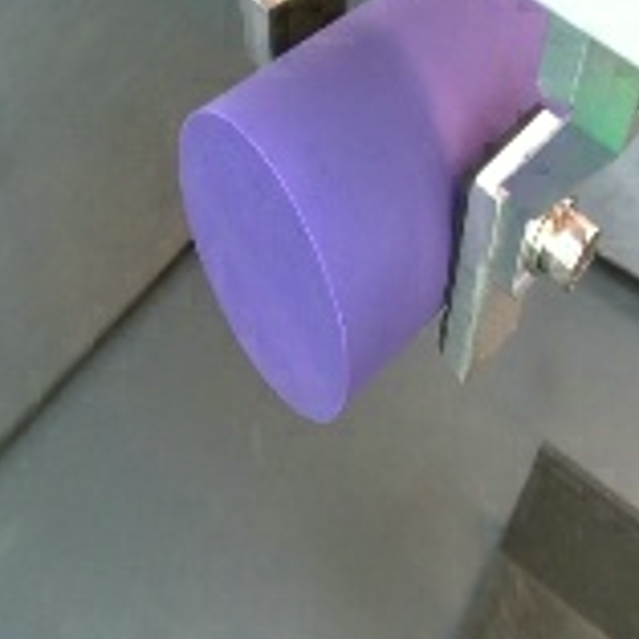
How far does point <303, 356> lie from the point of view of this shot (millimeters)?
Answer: 131 mm
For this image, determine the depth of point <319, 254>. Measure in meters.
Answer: 0.112 m
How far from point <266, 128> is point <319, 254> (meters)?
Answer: 0.020 m
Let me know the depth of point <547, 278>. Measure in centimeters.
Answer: 35.3 cm
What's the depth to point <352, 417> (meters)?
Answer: 0.312 m
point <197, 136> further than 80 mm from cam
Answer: Yes
